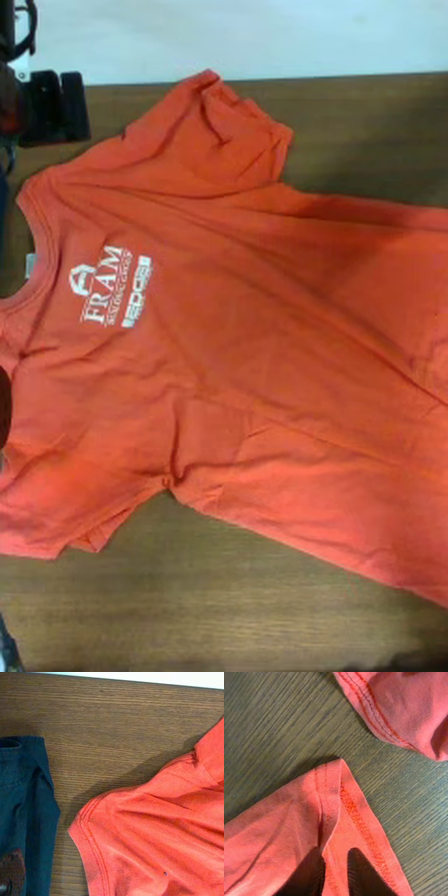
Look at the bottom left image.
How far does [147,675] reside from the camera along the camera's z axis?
0.804ft

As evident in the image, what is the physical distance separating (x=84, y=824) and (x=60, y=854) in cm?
4.3

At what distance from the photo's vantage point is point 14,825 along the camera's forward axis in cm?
21.3

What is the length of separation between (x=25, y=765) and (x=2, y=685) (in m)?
0.109

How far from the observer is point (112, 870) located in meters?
0.232

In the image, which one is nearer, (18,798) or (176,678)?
(18,798)

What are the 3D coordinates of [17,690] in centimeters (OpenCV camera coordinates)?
(-10.8, -10.7, 25.3)

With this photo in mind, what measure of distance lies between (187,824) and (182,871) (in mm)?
51

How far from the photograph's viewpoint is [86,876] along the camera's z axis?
0.231m

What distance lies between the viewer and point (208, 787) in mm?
236

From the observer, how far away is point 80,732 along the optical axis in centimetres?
24.8

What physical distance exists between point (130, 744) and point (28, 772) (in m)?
0.113

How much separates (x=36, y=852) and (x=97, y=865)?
2.53 inches

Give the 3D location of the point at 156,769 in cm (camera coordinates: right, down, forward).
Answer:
(5.2, -1.6, 24.4)

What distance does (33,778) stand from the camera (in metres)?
0.229

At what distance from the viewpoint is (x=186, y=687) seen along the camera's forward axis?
0.251 m

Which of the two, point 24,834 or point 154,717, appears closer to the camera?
point 24,834

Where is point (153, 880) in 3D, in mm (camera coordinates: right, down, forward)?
(45, 104, 228)

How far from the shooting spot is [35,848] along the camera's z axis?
0.221 metres

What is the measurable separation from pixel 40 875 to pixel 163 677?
255mm

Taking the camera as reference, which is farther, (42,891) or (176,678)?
(176,678)
